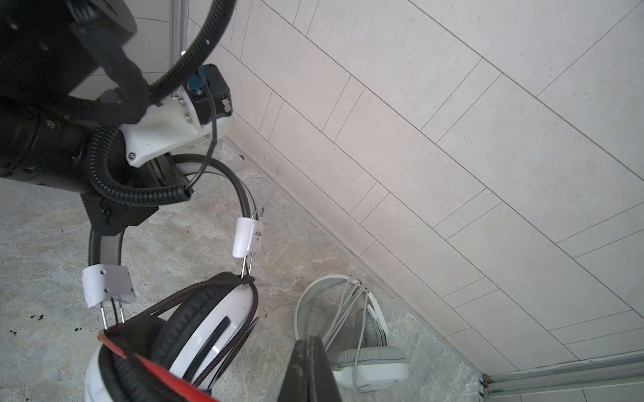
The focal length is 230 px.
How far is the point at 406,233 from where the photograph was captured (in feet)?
1.919

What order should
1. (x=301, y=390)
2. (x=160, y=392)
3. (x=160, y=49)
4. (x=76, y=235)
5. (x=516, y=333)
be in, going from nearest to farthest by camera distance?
(x=301, y=390) → (x=160, y=392) → (x=76, y=235) → (x=516, y=333) → (x=160, y=49)

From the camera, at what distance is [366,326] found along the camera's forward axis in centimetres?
44.4

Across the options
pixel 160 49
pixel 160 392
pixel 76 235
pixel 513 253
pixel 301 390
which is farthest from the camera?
pixel 160 49

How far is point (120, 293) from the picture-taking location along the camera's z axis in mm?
208

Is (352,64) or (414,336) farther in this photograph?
(414,336)

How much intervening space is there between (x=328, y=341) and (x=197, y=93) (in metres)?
0.398

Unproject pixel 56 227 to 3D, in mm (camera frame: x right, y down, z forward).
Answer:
(-446, 40, 361)

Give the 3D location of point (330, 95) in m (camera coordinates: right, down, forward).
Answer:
(0.016, -0.216, 0.537)

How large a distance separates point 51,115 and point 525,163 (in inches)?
22.97

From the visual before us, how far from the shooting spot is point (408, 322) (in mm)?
600

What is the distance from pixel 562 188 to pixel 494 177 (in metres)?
0.092

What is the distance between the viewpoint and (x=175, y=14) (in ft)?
1.991

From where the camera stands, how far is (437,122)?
1.523ft

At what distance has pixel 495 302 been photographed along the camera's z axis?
54.5 cm

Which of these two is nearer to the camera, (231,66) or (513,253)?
(513,253)

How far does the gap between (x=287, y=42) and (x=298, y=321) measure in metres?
0.547

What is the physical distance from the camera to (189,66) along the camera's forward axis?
15.1 centimetres

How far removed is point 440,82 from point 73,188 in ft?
1.668

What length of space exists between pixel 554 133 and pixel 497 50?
0.150 m

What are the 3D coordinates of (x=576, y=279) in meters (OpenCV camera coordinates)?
(0.470, 0.137, 0.457)

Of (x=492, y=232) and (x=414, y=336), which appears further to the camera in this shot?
(x=414, y=336)

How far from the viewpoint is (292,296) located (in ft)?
1.611
